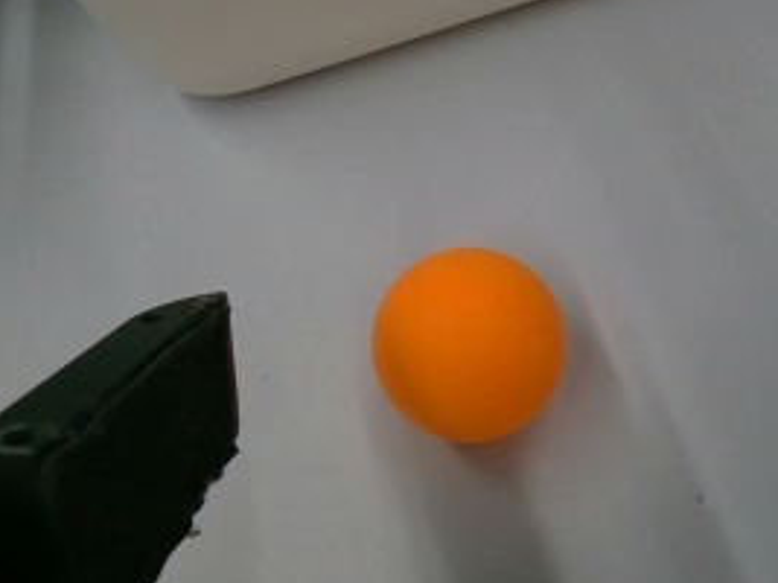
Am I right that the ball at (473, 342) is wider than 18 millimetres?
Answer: yes
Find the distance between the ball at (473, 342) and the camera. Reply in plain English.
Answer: From the lens, the ball at (473, 342) is about 118 millimetres away.
